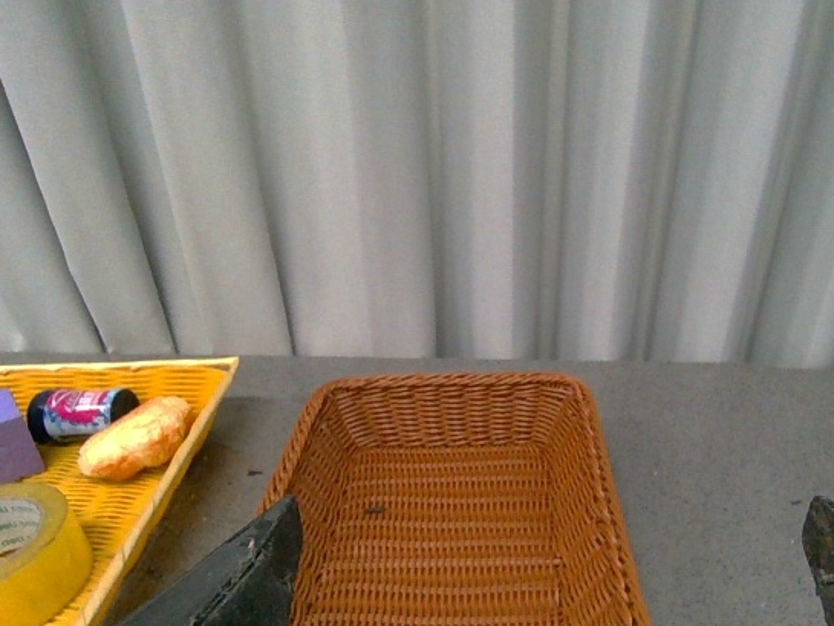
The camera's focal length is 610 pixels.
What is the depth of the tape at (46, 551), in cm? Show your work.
Real size: about 9.5 cm
Edges: (45, 485), (45, 622)
Size in the image = 622 - 485 = 137 px
Distance from the camera = focal length * real size / size in the image = 610 * 9.5 / 137 = 42.3 cm
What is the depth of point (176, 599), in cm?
7.3
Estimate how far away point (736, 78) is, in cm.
56.8
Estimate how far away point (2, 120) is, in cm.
58.5
